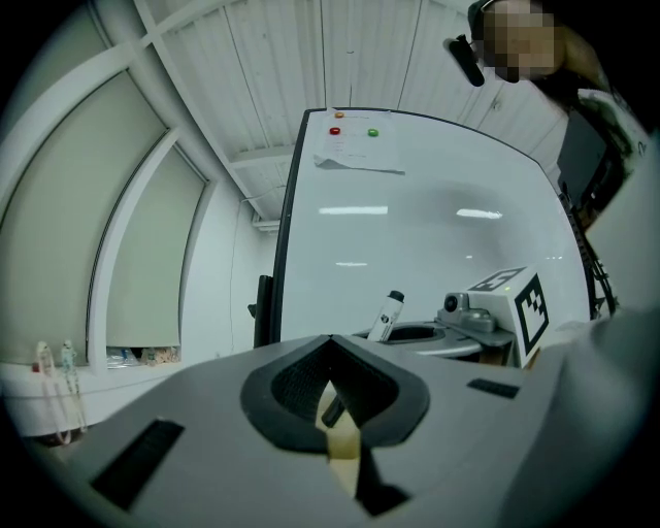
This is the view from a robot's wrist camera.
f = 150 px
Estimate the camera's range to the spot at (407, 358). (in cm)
6.9cm
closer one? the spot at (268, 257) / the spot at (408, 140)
the spot at (408, 140)
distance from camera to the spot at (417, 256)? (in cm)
23.8cm
